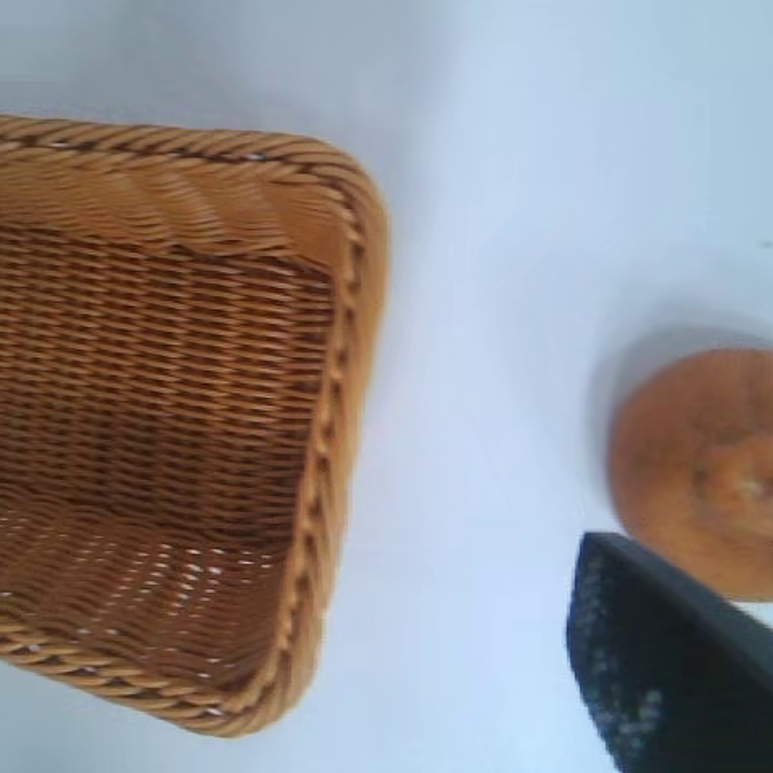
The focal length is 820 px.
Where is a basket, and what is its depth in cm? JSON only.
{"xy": [74, 338], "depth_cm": 36.9}
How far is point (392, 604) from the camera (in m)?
0.33
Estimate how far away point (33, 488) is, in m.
0.38
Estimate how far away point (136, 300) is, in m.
0.36
